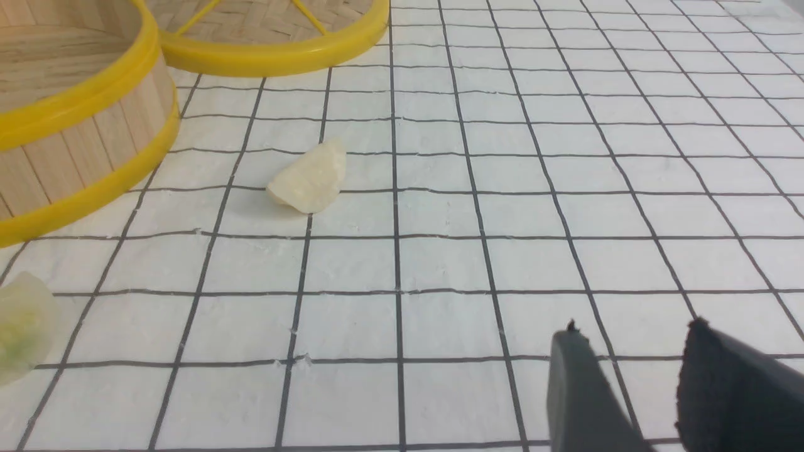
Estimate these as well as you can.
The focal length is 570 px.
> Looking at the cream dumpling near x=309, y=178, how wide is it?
Roughly 0.031 m
